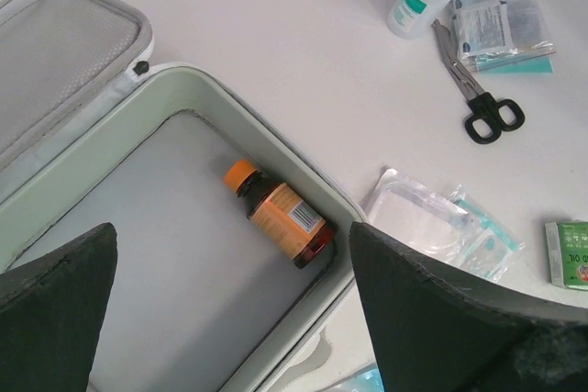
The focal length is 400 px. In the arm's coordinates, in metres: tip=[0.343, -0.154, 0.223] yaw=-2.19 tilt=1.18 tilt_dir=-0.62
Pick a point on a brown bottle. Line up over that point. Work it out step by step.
Brown bottle: at (282, 215)
Going straight down, the gripper lands at: (233, 276)
Gap right in the picture ≈ 0.039 m
Gap up in the picture ≈ 0.044 m
Picture right, in the arm's axes = (cos(yaw), sin(yaw)) = (cos(-2.19), sin(-2.19)) = (-0.580, -0.814)
Picture up, in the arm's axes = (-sin(yaw), cos(yaw)) = (0.814, -0.580)
Move = gap right · picture right + gap up · picture up = 0.039 · (-0.580, -0.814) + 0.044 · (0.814, -0.580) = (0.013, -0.057) m
Target = tip + move = (0.343, -0.154) + (0.013, -0.057) = (0.356, -0.211) m
Distance to move = √(0.013² + (-0.057)²) = 0.058 m
Lined up already (within 0.02 m)? 0.058 ≥ 0.02, so no
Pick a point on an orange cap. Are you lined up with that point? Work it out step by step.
Orange cap: at (242, 169)
Going straight down, the gripper lands at: (233, 276)
Gap right in the picture ≈ 0.008 m
Gap up in the picture ≈ 0.085 m
Picture right, in the arm's axes = (cos(yaw), sin(yaw)) = (cos(-2.19), sin(-2.19)) = (-0.580, -0.814)
Picture up, in the arm's axes = (-sin(yaw), cos(yaw)) = (0.814, -0.580)
Move = gap right · picture right + gap up · picture up = 0.008 · (-0.580, -0.814) + 0.085 · (0.814, -0.580) = (0.065, -0.056) m
Target = tip + move = (0.343, -0.154) + (0.065, -0.056) = (0.408, -0.210) m
Distance to move = √(0.065² + (-0.056)²) = 0.086 m
Lined up (within 0.02 m)? 0.086 ≥ 0.02, so no
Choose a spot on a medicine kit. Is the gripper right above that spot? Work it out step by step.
Medicine kit: at (39, 138)
Going straight down, the gripper lands at: (233, 276)
Gap right in the picture ≈ -0.139 m
Gap up in the picture ≈ 0.090 m
Picture right, in the arm's axes = (cos(yaw), sin(yaw)) = (cos(-2.19), sin(-2.19)) = (-0.580, -0.814)
Picture up, in the arm's axes = (-sin(yaw), cos(yaw)) = (0.814, -0.580)
Move = gap right · picture right + gap up · picture up = -0.139 · (-0.580, -0.814) + 0.090 · (0.814, -0.580) = (0.154, 0.061) m
Target = tip + move = (0.343, -0.154) + (0.154, 0.061) = (0.497, -0.093) m
Distance to move = √(0.154² + 0.061²) = 0.166 m
Lined up (within 0.02 m)? 0.166 ≥ 0.02, so no
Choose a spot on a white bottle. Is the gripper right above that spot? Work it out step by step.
White bottle: at (423, 0)
Going straight down, the gripper lands at: (233, 276)
Gap right in the picture ≈ 0.179 m
Gap up in the picture ≈ 0.249 m
Picture right, in the arm's axes = (cos(yaw), sin(yaw)) = (cos(-2.19), sin(-2.19)) = (-0.580, -0.814)
Picture up, in the arm's axes = (-sin(yaw), cos(yaw)) = (0.814, -0.580)
Move = gap right · picture right + gap up · picture up = 0.179 · (-0.580, -0.814) + 0.249 · (0.814, -0.580) = (0.099, -0.290) m
Target = tip + move = (0.343, -0.154) + (0.099, -0.290) = (0.442, -0.444) m
Distance to move = √(0.099² + (-0.290)²) = 0.306 m
Lined up (within 0.02 m)? 0.306 ≥ 0.02, so no
